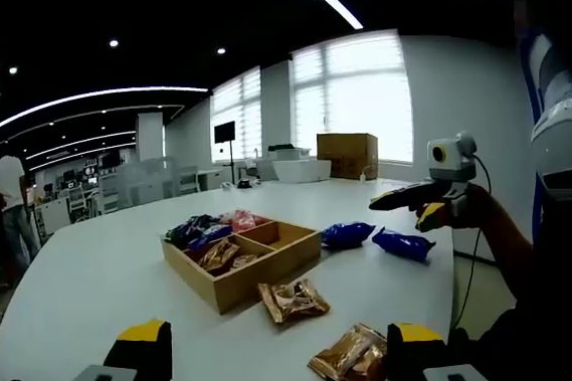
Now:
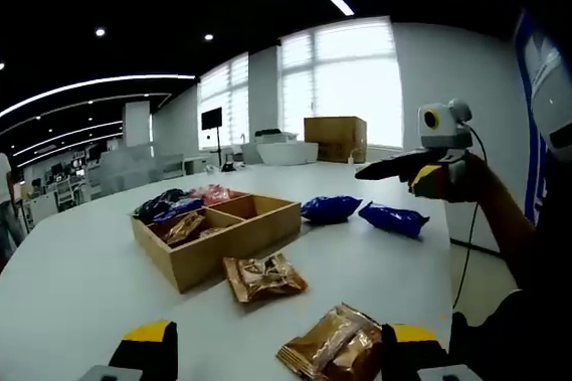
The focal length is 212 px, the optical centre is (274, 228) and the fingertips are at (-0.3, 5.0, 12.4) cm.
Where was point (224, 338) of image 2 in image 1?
[263, 352]
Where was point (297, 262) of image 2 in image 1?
[319, 286]
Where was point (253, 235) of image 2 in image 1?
[281, 262]
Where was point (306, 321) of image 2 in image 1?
[330, 337]
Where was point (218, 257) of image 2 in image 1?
[253, 283]
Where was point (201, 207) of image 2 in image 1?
[231, 234]
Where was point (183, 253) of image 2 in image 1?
[224, 281]
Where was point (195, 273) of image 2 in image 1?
[233, 297]
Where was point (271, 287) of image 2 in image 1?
[301, 309]
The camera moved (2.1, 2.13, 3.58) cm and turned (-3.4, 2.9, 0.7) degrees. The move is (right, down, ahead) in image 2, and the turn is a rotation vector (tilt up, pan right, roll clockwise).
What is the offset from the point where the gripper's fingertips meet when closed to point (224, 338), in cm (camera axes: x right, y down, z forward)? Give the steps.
Match in image 1: (263, 352)
Lens distortion: too large to triangulate
Depth ~ 14.5 cm
Right of the camera ~ -3.9 cm
Down from the camera ~ 8.5 cm
Offset = (right, down, depth) - fingertips = (-3.9, 8.5, 14.5) - (-0.3, 5.0, 12.4) = (-3.6, 3.5, 2.1) cm
Would the fingertips close on that exact spot? no
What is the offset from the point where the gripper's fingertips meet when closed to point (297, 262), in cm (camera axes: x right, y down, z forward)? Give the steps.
Match in image 1: (319, 286)
Lens distortion: too large to triangulate
Depth ~ 24.6 cm
Right of the camera = (x - centre x) * depth / focal length = (297 - 274) * 24.6 / 212 = 2.7 cm
Down from the camera = (y - centre y) * depth / focal length = (262 - 228) * 24.6 / 212 = 3.9 cm
Offset = (right, down, depth) - fingertips = (2.7, 3.9, 24.6) - (-0.3, 5.0, 12.4) = (3.0, -1.1, 12.2) cm
Would the fingertips close on that exact spot? no
